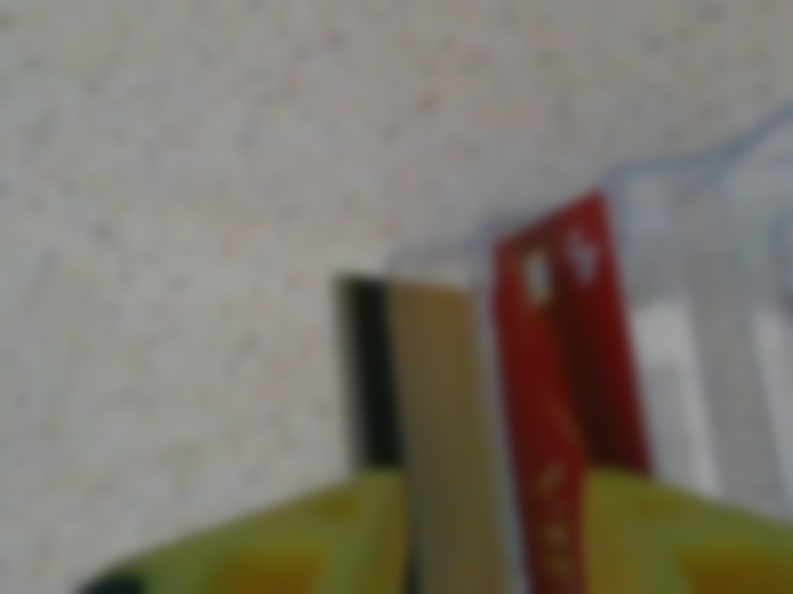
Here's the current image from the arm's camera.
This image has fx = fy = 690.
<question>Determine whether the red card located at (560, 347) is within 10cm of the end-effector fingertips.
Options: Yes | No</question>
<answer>Yes</answer>
